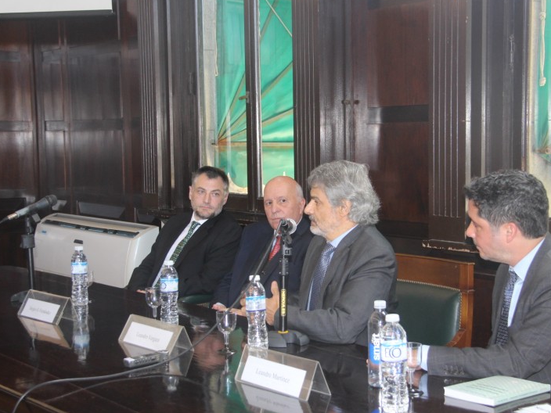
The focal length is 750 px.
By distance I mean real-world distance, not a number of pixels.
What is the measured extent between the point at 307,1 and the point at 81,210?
284 cm

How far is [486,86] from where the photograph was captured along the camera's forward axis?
3.10 meters

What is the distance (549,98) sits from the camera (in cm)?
297

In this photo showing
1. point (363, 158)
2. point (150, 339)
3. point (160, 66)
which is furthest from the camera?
point (160, 66)

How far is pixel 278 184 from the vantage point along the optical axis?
3.46 m

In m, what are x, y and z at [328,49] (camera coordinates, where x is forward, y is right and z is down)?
(3.81, 0.27, -0.79)

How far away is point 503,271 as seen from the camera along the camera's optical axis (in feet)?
7.40

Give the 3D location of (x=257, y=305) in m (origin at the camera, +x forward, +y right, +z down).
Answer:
(2.16, -0.05, 0.28)

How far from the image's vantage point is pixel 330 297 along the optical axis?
2.50 metres

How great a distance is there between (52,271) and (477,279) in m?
3.23

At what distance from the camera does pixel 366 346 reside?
2.27 meters

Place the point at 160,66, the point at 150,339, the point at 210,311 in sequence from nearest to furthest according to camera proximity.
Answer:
1. the point at 150,339
2. the point at 210,311
3. the point at 160,66

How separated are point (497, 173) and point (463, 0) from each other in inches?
50.5

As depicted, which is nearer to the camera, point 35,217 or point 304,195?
point 35,217

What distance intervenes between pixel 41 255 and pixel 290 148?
2305 millimetres

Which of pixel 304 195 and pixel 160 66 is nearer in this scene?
pixel 304 195

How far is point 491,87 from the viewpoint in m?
3.11

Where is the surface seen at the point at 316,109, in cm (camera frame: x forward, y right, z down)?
(386, 21, -50)

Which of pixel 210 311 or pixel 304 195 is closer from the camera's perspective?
pixel 210 311

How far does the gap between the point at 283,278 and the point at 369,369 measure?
446 millimetres

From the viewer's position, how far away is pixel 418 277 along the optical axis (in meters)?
2.92

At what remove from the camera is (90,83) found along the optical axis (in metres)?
5.67

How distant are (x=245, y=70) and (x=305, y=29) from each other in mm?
662
